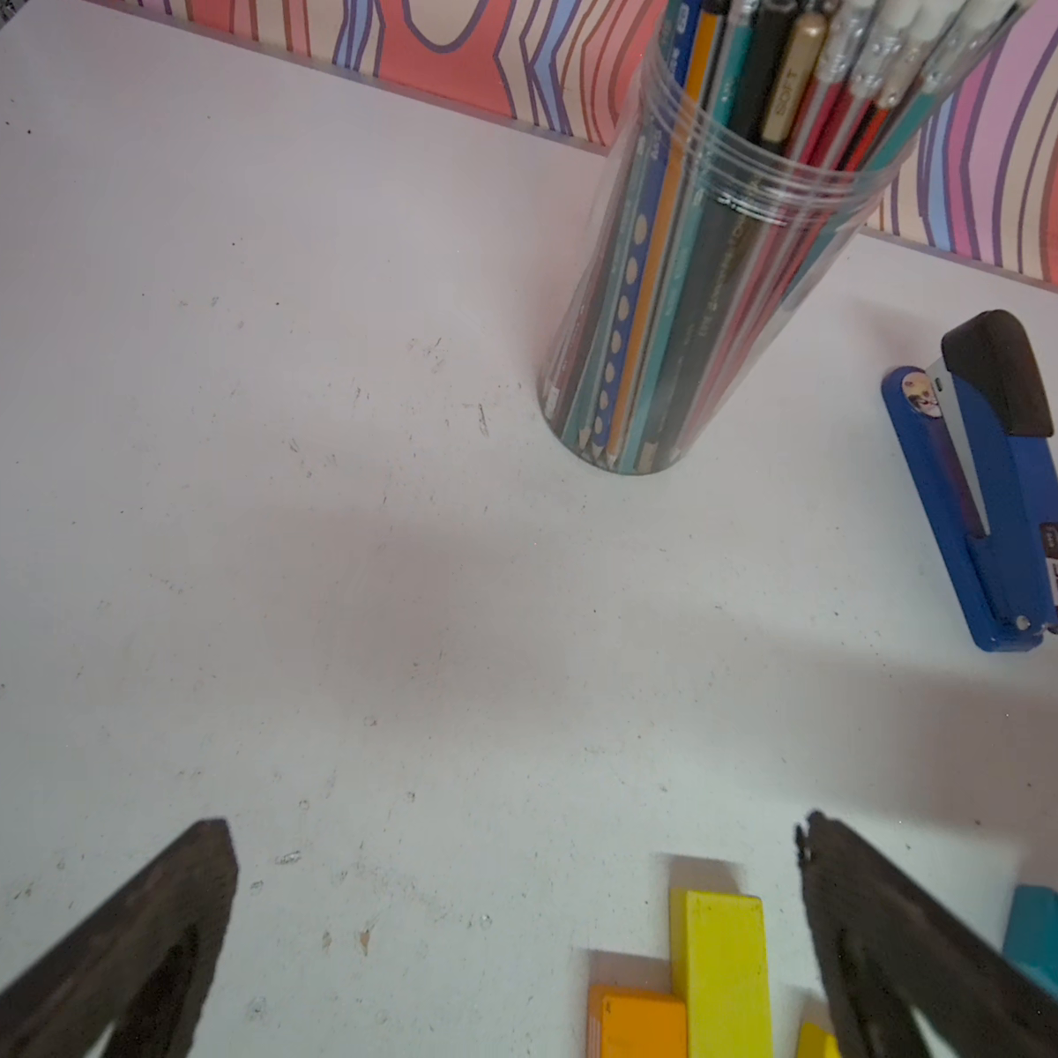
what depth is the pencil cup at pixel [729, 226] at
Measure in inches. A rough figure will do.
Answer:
7 inches
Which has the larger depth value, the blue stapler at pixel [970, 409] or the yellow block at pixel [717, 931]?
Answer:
the blue stapler
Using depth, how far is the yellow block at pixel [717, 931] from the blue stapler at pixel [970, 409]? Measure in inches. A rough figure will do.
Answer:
10 inches
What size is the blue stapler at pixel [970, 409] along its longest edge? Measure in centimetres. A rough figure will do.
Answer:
14 centimetres
